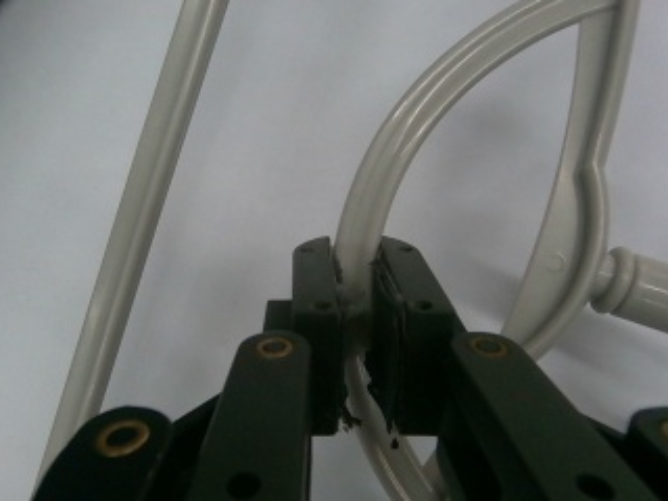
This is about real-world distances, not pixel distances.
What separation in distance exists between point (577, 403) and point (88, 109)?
181 millimetres

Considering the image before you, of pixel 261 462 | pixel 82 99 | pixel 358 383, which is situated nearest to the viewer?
pixel 261 462

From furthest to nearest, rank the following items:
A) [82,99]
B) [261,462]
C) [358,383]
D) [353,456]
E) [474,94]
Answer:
[82,99] > [474,94] > [353,456] > [358,383] > [261,462]

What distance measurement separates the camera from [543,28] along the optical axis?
0.10 m

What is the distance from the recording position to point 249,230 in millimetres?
144

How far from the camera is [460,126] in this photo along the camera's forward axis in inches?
5.43

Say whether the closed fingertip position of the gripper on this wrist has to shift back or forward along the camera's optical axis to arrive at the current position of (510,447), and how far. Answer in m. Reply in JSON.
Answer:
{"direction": "back", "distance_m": 0.059}

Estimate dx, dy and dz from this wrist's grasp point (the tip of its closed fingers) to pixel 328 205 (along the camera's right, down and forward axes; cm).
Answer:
(-0.6, -2.0, 2.8)

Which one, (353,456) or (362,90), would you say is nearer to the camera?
(353,456)

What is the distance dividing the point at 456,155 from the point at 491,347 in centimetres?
7.8

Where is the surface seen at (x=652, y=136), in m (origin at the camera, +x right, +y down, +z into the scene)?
(0.088, -0.032, 0.129)

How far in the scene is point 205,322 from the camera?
0.466 ft

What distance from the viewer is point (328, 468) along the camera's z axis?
0.12 metres

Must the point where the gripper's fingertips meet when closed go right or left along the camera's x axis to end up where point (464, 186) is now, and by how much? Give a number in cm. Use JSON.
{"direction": "right", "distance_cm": 3.4}

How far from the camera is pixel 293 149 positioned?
0.14 meters

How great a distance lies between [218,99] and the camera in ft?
0.49

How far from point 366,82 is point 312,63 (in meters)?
0.02

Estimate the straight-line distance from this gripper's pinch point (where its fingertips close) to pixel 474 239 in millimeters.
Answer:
43

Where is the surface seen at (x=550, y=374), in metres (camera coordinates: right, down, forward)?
(0.052, 0.030, 0.112)

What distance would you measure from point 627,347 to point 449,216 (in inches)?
2.29

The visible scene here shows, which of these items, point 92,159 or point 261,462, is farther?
point 92,159

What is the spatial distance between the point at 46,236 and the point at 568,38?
18.0 centimetres

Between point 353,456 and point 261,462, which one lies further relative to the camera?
point 353,456

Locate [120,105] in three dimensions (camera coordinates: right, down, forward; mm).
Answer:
(-75, -51, 156)

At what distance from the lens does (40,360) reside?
0.489 ft

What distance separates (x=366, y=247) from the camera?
9.6 centimetres

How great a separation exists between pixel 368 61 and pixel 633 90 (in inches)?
3.02
